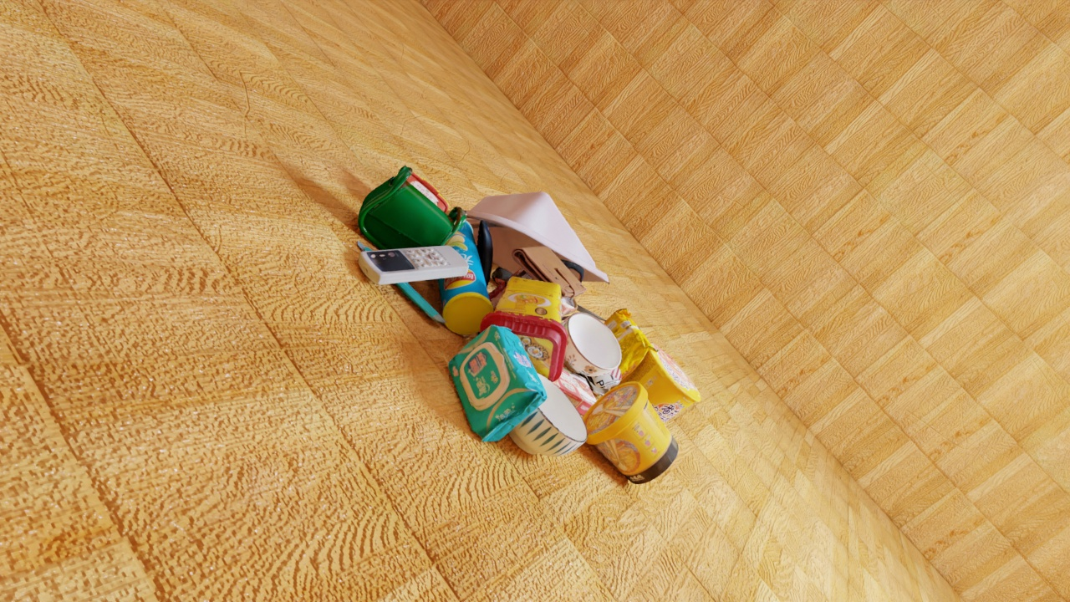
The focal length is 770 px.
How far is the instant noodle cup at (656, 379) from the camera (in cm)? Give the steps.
Edge pixels: (646, 353), (697, 402)
Physical span across the line of sight ~ 13.0 cm
Span in the image = sqrt((697 - 646)**2 + (402 - 353)**2) = 71 px
Distance = focal length * physical span / span in the image = 770 * 13.0 / 71 = 141.0 cm
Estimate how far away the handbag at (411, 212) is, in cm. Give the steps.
Edge pixels: (373, 189), (444, 244)
Physical span across the line of sight ~ 12.9 cm
Span in the image = sqrt((444 - 373)**2 + (244 - 189)**2) = 90 px
Distance = focal length * physical span / span in the image = 770 * 12.9 / 90 = 110.4 cm
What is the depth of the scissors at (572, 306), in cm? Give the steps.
Edge pixels: (490, 300), (600, 315)
Physical span across the line of sight ~ 19.5 cm
Span in the image = sqrt((600 - 490)**2 + (315 - 300)**2) = 111 px
Distance = focal length * physical span / span in the image = 770 * 19.5 / 111 = 135.3 cm
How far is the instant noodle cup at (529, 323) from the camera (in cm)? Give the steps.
Edge pixels: (483, 319), (562, 370)
Physical span across the line of sight ~ 13.0 cm
Span in the image = sqrt((562 - 483)**2 + (370 - 319)**2) = 94 px
Distance = focal length * physical span / span in the image = 770 * 13.0 / 94 = 106.5 cm
